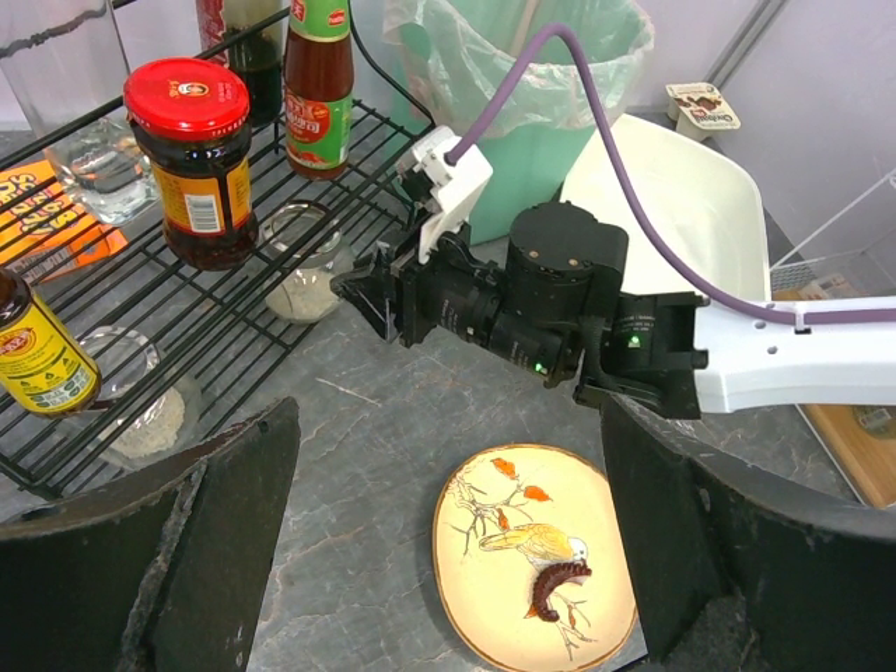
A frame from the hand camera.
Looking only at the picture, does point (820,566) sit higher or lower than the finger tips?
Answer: Lower
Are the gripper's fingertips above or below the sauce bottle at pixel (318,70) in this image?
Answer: Below
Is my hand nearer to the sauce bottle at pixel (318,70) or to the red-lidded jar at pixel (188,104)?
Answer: The red-lidded jar
